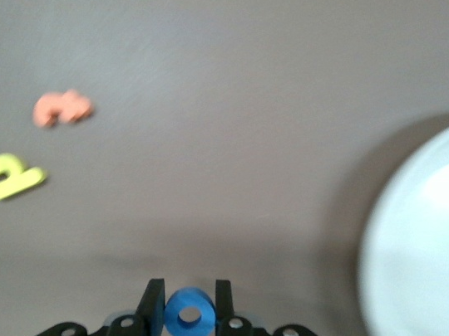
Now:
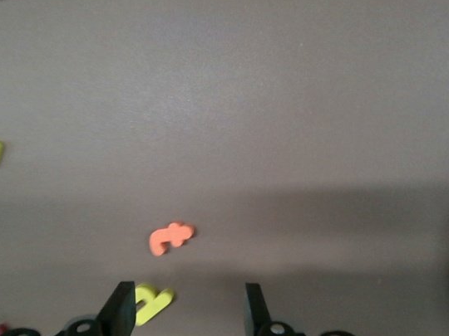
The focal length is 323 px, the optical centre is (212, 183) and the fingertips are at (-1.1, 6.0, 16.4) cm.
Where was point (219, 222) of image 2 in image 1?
[124, 108]
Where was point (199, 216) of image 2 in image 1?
[105, 95]
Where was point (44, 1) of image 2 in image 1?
out of view
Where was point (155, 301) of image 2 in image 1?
[21, 177]
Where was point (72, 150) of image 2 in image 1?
out of view
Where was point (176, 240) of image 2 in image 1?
[69, 111]
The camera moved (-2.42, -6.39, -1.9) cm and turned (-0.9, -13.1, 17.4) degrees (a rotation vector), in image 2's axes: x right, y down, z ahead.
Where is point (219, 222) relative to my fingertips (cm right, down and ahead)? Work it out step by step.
In image 1: (124, 108)
Lens distortion: small
With the camera's turn undone = (124, 108) rotated by (0.9, 13.1, -17.4) degrees = (180, 124)
Parallax in y = 124 - 222 = -98 px
Pixels from centre = 124 - 183 = -59 px
Depth = (focal length * move down - pixels from centre * move ahead) / parallax = (323 * (-6.39) - (-59) * (-1.9)) / (-98) = (-2063.97 - 112.1) / (-98) = -2176.07 / (-98) = 22.2 cm
Right of the camera = (x - centre x) * depth / focal length = (219 - 212) * 22.2 / 323 = 0.5 cm
Down from the camera = (y - centre y) * depth / focal length = (222 - 183) * 22.2 / 323 = 2.7 cm
From the fingertips = (right, down, depth) - fingertips = (0.5, 2.7, 22.2) - (-1.1, 6.0, 16.4) = (1.6, -3.3, 5.8) cm
If I closed now, would that point be between the fingertips? no
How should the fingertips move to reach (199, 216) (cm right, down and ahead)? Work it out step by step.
In image 1: (105, 95)
Lens distortion: small
With the camera's turn undone = (105, 95) rotated by (0.9, 13.1, -17.4) degrees = (160, 118)
Parallax in y = 118 - 216 = -98 px
Pixels from centre = 118 - 183 = -65 px
Depth = (focal length * move down - pixels from centre * move ahead) / parallax = (323 * (-6.39) - (-65) * (-1.9)) / (-98) = (-2063.97 - 123.5) / (-98) = -2187.47 / (-98) = 22.3 cm
Right of the camera = (x - centre x) * depth / focal length = (199 - 212) * 22.3 / 323 = -0.9 cm
Down from the camera = (y - centre y) * depth / focal length = (216 - 183) * 22.3 / 323 = 2.3 cm
From the fingertips = (right, down, depth) - fingertips = (-0.9, 2.3, 22.3) - (-1.1, 6.0, 16.4) = (0.2, -3.7, 5.9) cm
If I closed now, would that point be between the fingertips? no
